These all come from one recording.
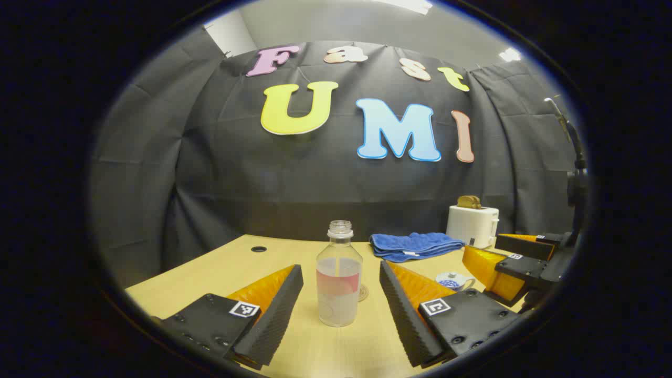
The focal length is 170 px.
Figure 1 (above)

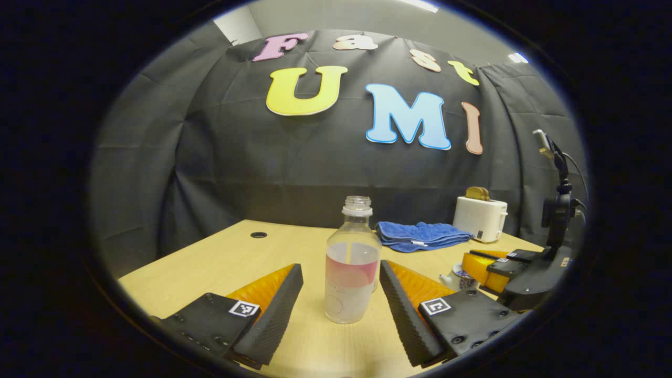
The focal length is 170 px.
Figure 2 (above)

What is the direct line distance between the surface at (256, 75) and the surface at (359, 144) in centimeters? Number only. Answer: 68.5
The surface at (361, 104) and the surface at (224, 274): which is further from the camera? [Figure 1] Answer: surface at (361, 104)
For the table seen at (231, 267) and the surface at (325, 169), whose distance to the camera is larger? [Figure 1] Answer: surface at (325, 169)
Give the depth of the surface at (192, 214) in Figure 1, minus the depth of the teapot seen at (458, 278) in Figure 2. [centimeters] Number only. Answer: 44.5
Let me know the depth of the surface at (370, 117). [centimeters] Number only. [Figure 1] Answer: 64.5
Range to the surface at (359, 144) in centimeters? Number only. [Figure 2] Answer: 60.5
